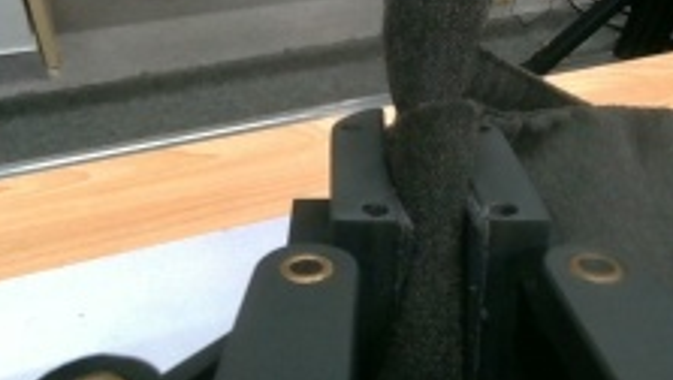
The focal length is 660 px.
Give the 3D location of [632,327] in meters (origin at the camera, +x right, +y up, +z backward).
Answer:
(0.028, -0.013, -0.064)

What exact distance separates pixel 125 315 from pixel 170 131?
1.015 m

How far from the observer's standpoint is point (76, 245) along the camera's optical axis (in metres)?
0.396

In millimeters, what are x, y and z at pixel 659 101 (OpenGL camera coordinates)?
(268, 74, -536)

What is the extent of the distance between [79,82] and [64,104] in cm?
7.4

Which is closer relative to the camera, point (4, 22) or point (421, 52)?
point (421, 52)

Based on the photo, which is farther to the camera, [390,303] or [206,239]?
[206,239]

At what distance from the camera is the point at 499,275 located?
0.269ft

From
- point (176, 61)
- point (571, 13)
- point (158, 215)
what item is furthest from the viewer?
point (571, 13)

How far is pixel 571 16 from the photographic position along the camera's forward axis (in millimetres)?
1730

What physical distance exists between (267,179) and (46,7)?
1.119 meters

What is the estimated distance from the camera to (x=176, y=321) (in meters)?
0.347

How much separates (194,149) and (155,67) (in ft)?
3.470

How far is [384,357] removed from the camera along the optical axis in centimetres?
8.6

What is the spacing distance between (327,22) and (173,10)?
0.384m

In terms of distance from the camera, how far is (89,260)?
38.8 cm

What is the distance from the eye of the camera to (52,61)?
1.381 meters

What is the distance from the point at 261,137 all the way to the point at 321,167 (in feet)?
0.170

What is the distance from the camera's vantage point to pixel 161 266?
14.46 inches

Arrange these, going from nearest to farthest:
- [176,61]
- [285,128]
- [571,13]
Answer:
1. [285,128]
2. [176,61]
3. [571,13]

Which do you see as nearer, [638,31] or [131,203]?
[131,203]

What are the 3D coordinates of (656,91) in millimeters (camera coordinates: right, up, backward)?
(270, 83, -545)

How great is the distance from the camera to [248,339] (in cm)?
6.3
